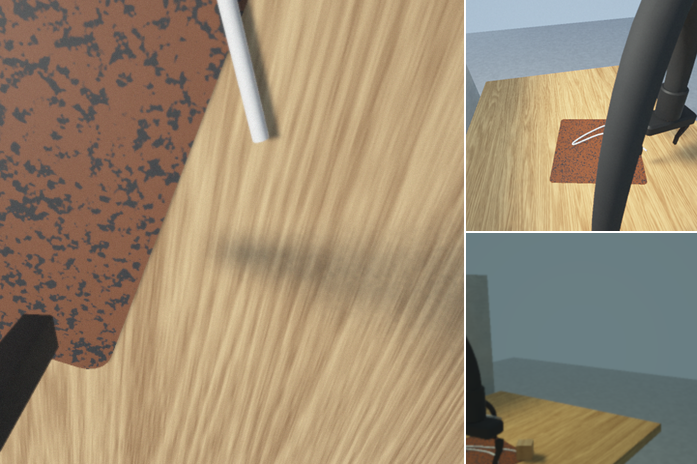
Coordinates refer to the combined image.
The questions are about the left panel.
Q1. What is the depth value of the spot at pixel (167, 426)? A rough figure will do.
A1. 180 millimetres

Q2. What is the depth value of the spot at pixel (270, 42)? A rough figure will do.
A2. 110 millimetres

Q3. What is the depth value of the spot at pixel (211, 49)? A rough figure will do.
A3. 111 millimetres

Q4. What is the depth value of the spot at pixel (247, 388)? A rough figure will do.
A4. 168 millimetres

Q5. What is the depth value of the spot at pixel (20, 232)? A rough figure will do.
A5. 138 millimetres

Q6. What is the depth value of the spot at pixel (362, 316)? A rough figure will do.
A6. 150 millimetres

